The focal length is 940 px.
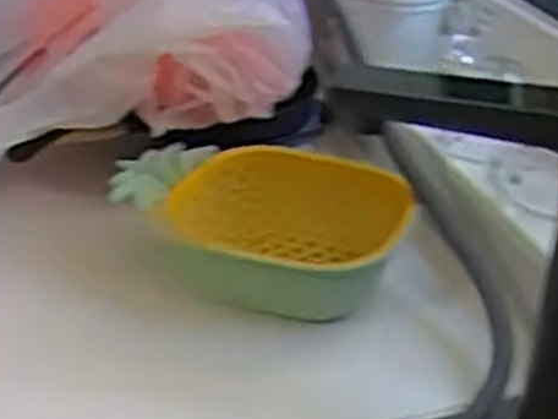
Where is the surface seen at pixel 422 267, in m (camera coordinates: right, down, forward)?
(0.124, 0.050, 0.812)

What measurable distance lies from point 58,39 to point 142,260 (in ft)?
0.713

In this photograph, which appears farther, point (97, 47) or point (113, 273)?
point (113, 273)

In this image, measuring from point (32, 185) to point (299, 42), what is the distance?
0.323 m

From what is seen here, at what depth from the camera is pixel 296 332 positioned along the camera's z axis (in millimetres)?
831

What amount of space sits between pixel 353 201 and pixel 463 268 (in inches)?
6.30

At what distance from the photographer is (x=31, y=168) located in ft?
3.208

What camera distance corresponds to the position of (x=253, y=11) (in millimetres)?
849

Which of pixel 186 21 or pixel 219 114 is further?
pixel 219 114

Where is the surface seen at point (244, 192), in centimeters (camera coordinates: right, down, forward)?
(-3.4, -1.6, 91.6)

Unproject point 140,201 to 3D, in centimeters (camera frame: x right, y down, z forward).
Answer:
(-12.5, -0.7, 85.5)

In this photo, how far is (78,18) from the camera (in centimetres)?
87.5

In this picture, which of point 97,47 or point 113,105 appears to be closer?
point 97,47

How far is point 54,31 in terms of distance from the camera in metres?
0.860

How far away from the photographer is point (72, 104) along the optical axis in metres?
0.845

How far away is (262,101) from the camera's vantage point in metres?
0.924

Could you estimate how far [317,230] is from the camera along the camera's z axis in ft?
3.038

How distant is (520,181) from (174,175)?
320 mm

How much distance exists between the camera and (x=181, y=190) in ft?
2.850

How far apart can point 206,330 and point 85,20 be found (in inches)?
12.07

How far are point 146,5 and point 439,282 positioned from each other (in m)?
0.346
